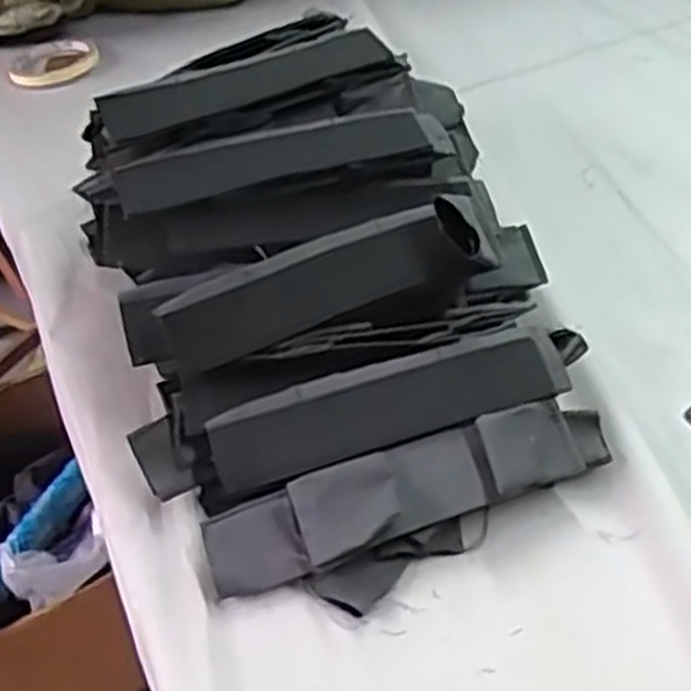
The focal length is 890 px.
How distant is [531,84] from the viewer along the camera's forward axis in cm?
81.3

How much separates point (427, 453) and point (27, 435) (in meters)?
0.923

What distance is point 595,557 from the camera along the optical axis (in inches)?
17.79

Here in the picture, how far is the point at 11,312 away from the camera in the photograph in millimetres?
1694

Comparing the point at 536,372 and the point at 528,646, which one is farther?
the point at 536,372

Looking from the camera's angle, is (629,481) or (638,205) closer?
(629,481)

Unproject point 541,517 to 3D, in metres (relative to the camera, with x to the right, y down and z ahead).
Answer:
(0.105, 0.092, 0.471)

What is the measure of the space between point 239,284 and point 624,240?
0.287m

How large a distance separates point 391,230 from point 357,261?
0.028m

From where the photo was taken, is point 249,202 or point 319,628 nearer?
point 319,628

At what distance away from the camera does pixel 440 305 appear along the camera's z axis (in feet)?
1.666

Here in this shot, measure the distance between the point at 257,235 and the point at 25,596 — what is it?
2.231 ft

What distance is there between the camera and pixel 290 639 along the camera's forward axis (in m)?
0.439

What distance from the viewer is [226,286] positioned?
1.649 feet

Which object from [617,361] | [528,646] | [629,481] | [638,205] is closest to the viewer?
[528,646]

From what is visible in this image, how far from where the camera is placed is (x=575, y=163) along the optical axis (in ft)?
2.297

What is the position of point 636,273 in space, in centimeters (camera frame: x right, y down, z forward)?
(19.8, -4.8, 59.1)

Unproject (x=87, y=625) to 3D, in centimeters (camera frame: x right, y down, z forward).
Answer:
(-28.4, 31.0, 101.2)

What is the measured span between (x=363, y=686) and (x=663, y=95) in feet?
1.887

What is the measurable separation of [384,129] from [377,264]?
9.9cm

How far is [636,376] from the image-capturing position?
52.9cm

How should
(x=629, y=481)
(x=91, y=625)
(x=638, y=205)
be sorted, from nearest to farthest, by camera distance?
(x=629, y=481) → (x=638, y=205) → (x=91, y=625)

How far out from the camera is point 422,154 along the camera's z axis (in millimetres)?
543
